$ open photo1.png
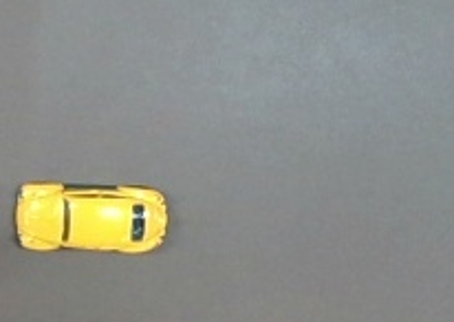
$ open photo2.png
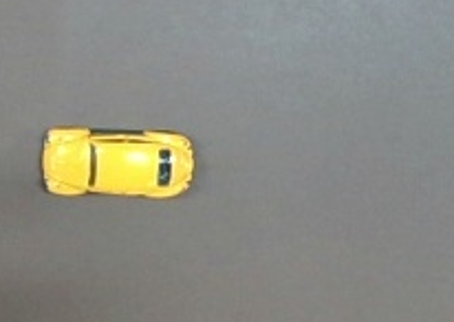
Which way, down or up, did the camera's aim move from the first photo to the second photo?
down
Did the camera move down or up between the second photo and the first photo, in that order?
up
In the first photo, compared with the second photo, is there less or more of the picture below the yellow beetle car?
less
